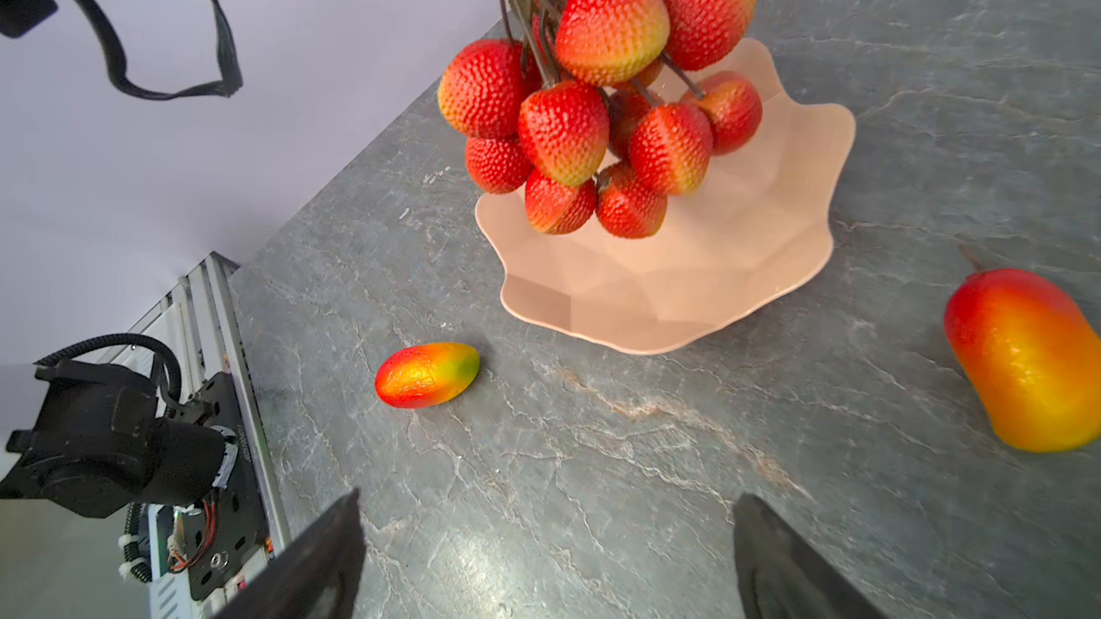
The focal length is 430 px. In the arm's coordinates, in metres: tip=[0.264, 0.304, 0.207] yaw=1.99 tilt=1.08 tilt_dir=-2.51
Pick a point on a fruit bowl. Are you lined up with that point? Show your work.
Fruit bowl: at (741, 243)
Where the gripper would land, going straight down: (668, 552)
Error right in the image ≈ 0.079 m
Error up in the image ≈ 0.170 m
Image right, in the arm's axes = (cos(yaw), sin(yaw)) = (cos(1.99), sin(1.99)) = (-0.407, 0.913)
Image up, in the arm's axes = (-sin(yaw), cos(yaw)) = (-0.913, -0.407)
Move = error right × image right + error up × image up = 0.079 × (-0.407, 0.913) + 0.170 × (-0.913, -0.407) = (-0.187, 0.003) m
Goal = tip + move = (0.264, 0.304) + (-0.187, 0.003) = (0.077, 0.307) m
Distance to move = √((-0.187)² + 0.003²) = 0.187 m
Lined up (within 0.02 m)? 0.187 ≥ 0.02, so no
